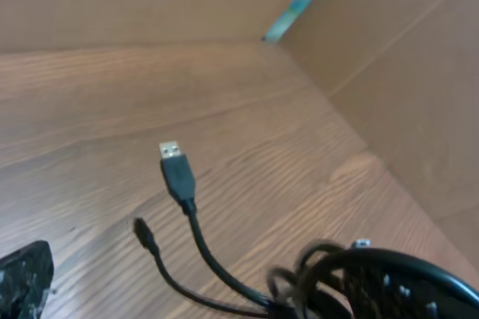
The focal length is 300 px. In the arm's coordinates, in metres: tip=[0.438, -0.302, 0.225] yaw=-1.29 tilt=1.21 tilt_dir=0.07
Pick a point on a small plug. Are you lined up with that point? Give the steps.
Small plug: at (143, 232)
Spot straight below the gripper: below the picture
Offset right in the picture ≈ 0.047 m
Offset up in the picture ≈ 0.113 m
Picture right, in the arm's axes = (cos(yaw), sin(yaw)) = (cos(-1.29), sin(-1.29)) = (0.277, -0.961)
Picture up, in the arm's axes = (-sin(yaw), cos(yaw)) = (0.961, 0.277)
Move = offset right × picture right + offset up × picture up = 0.047 × (0.277, -0.961) + 0.113 × (0.961, 0.277) = (0.122, -0.014) m
Goal = tip + move = (0.438, -0.302) + (0.122, -0.014) = (0.560, -0.316) m
Length of the move = √(0.122² + (-0.014)²) = 0.123 m
Lined up (within 0.02 m)? 0.123 ≥ 0.02, so no
